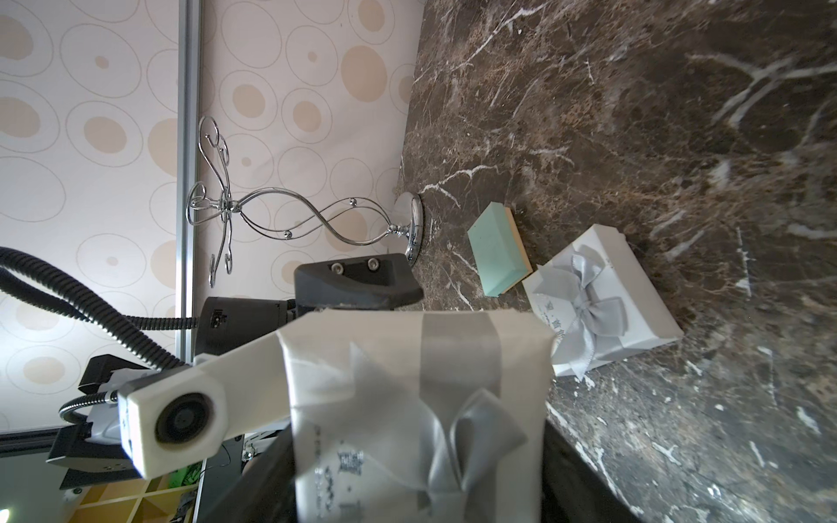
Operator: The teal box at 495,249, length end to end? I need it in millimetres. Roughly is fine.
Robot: Approx. 82 mm.
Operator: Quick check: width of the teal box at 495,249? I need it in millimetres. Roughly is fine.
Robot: Approx. 53 mm.
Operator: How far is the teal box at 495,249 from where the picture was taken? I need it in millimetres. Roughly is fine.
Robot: Approx. 297 mm.
